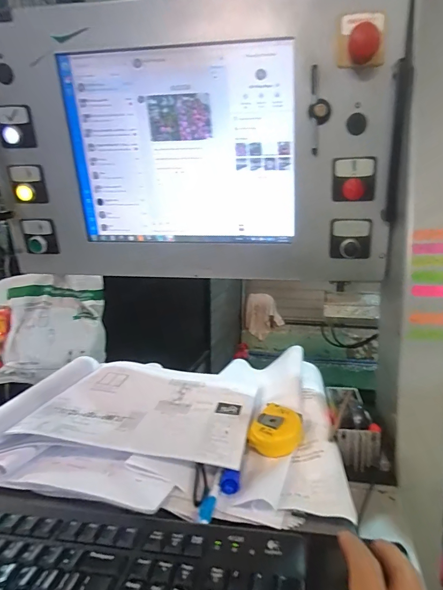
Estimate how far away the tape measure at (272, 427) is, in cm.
46.9
